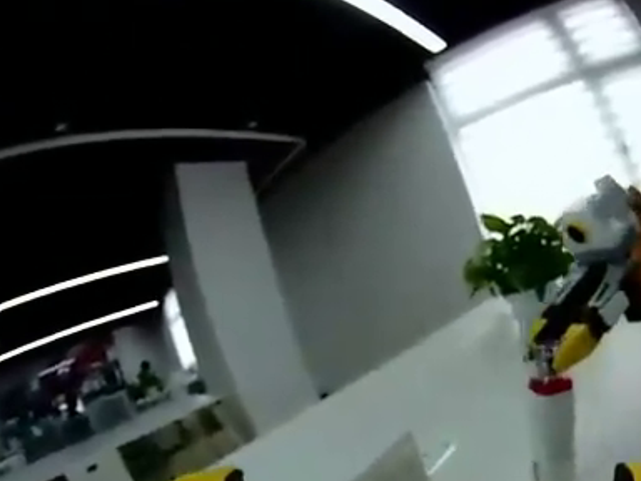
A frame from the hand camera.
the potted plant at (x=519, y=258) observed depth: 89cm.
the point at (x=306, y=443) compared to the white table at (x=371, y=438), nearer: The white table at (x=371, y=438).
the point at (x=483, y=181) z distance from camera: 249cm.
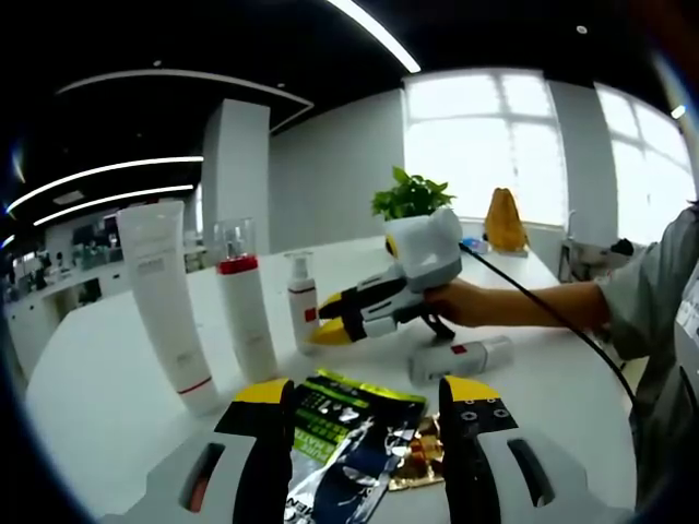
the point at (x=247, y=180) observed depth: 249cm.
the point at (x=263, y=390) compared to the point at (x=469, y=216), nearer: The point at (x=263, y=390).
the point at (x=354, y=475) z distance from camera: 11cm.
